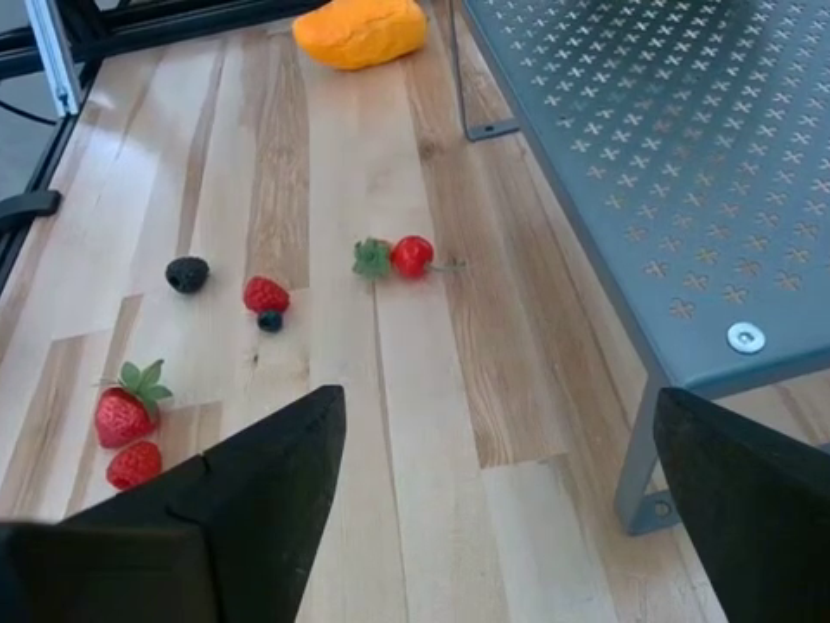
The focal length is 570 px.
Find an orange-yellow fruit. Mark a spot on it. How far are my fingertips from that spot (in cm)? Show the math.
Where the fingertips would meet: pixel (506, 410), depth ~ 10.9 cm
Orange-yellow fruit: pixel (357, 33), depth ~ 48.2 cm
Ahead = object depth - fingertip depth = 48.2 - 10.9 = 37.3 cm
Right of the fingertips ~ -9.2 cm
Down from the fingertips ~ -25.8 cm
Distance = sqrt(ahead**2 + right**2 + down**2) = sqrt(37.3**2 + (-9.2)**2 + (-25.8)**2) = 46.3 cm
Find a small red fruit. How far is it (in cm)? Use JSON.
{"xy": [127, 412], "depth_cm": 29.8}
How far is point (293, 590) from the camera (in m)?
0.083
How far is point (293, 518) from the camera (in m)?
0.082
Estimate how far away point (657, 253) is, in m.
0.168
